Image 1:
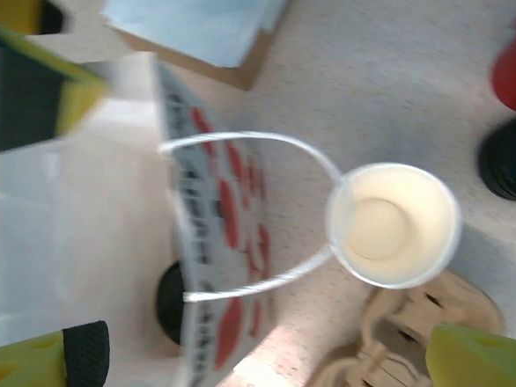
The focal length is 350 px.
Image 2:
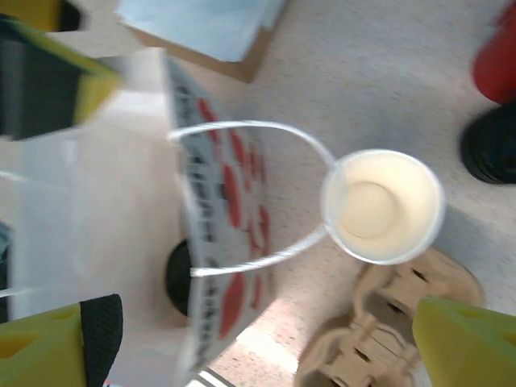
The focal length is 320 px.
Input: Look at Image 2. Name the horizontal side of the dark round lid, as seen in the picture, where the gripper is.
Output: Right.
